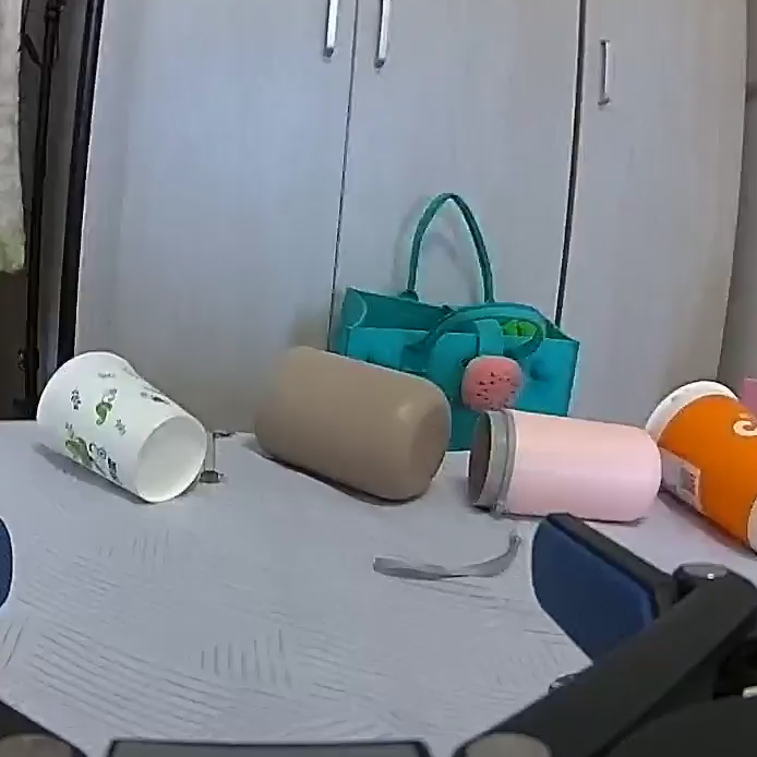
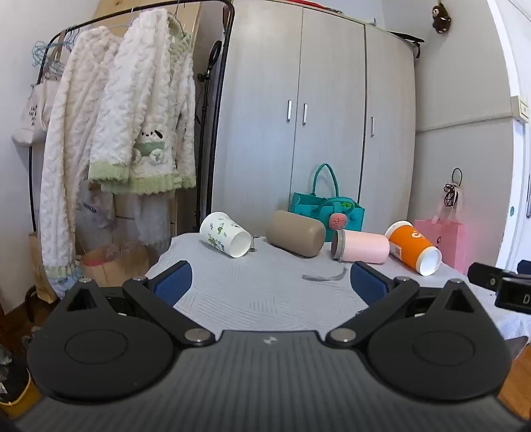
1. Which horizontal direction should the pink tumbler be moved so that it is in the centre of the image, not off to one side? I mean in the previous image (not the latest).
left
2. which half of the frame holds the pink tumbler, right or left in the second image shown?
right
